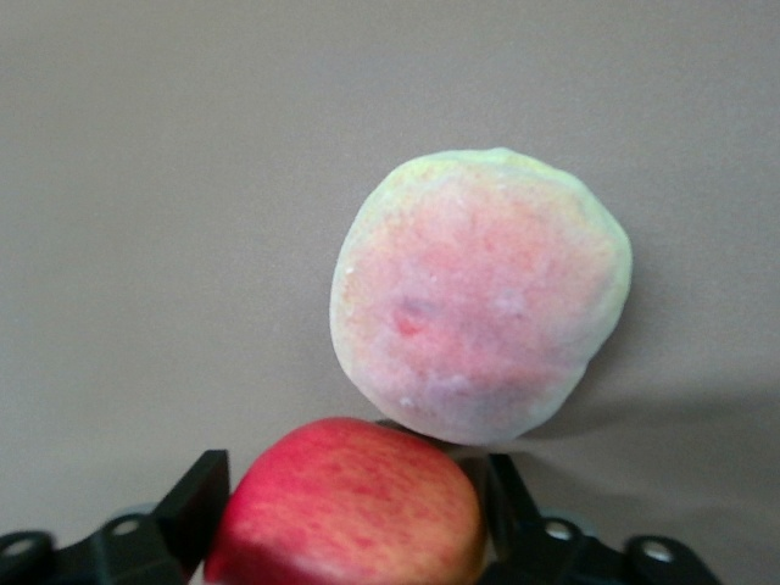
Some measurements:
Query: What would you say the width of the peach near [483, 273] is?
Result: 6.2 cm
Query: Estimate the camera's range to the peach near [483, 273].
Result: 9.6 cm
